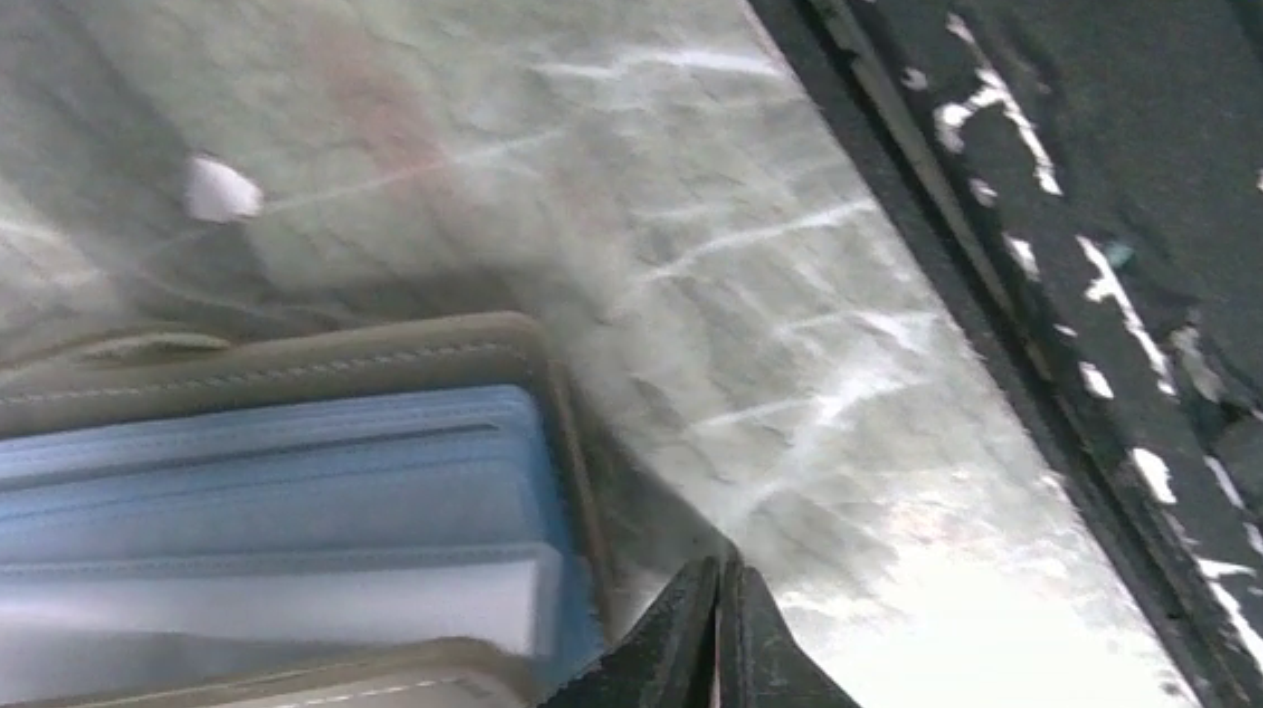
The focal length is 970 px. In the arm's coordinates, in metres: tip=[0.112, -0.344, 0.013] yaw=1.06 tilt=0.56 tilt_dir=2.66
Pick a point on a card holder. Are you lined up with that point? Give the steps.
Card holder: pixel (3, 635)
Spot straight below the gripper: (723, 575)
Gap right in the image: about -0.098 m
Gap up in the image: about 0.000 m
Image right, in the arm's axes = (cos(yaw), sin(yaw)) = (cos(1.06), sin(1.06)) = (0.489, 0.872)
Image up, in the arm's axes = (-sin(yaw), cos(yaw)) = (-0.872, 0.489)
Move = gap right * image right + gap up * image up = -0.098 * (0.489, 0.872) + 0.000 * (-0.872, 0.489) = (-0.048, -0.085) m
New position = tip + move = (0.112, -0.344) + (-0.048, -0.085) = (0.064, -0.429) m
Length of the move = sqrt((-0.048)^2 + (-0.085)^2) = 0.098 m
Lined up (within 0.02 m)? 0.098 >= 0.02, so no
